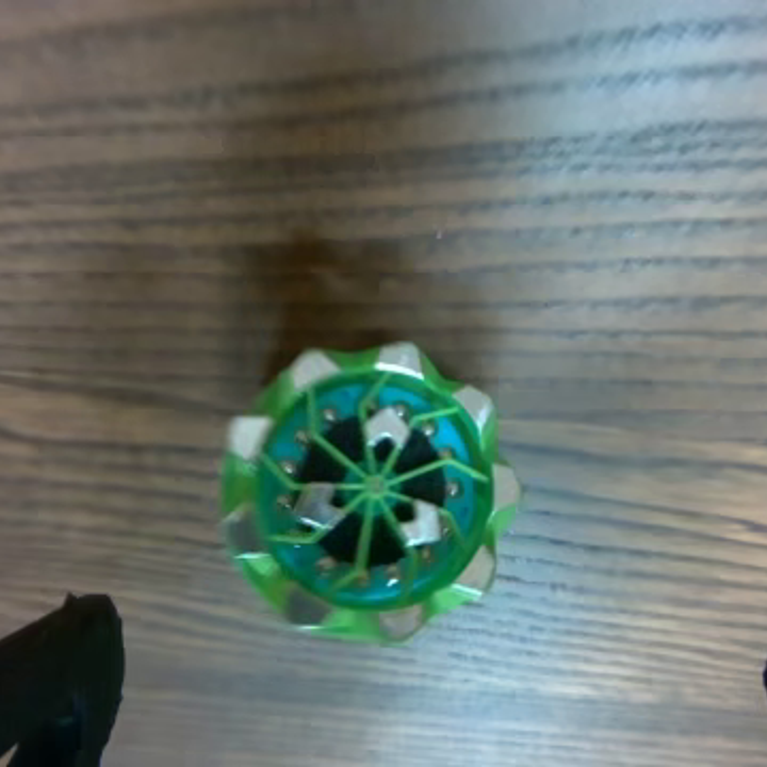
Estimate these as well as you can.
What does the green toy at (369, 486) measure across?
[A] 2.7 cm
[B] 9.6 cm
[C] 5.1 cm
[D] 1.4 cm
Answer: C
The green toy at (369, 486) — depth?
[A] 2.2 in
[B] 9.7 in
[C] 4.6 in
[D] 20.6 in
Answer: C
